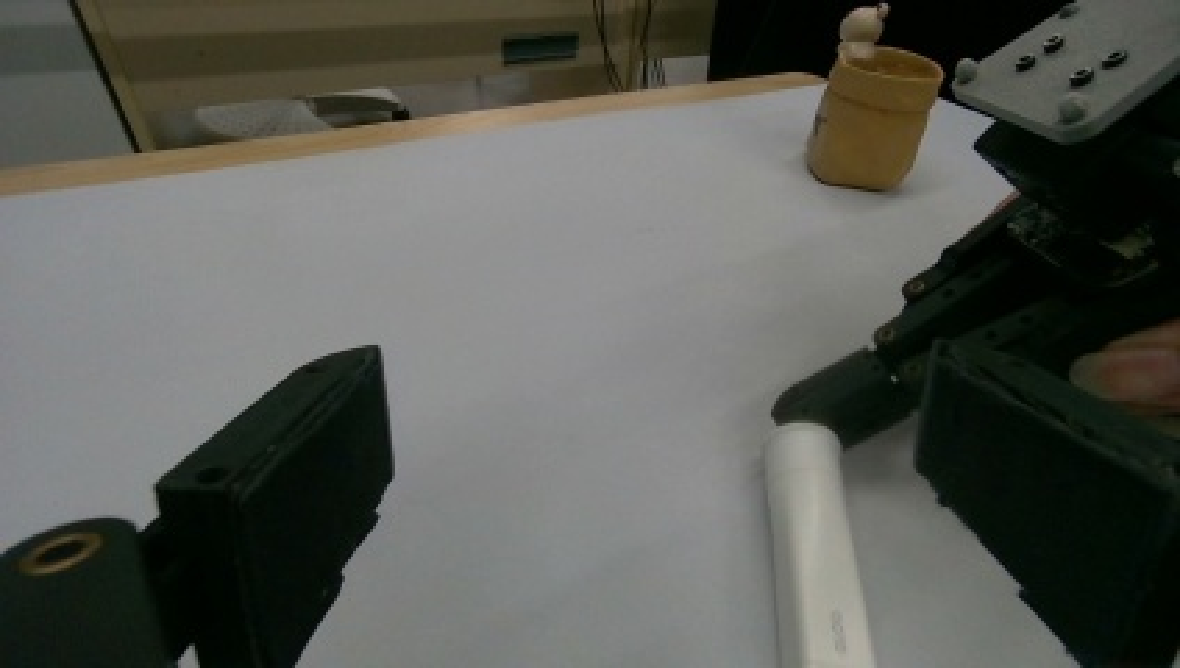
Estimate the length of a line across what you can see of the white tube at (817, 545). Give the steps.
Actual size ≈ 2.2 cm
Edges: (774, 549), (852, 543)
Apparent size = √((852 − 774)² + (549 − 543)²) = 78 px
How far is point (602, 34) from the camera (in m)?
1.529
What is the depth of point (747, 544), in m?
0.196
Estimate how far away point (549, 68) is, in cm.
152.7
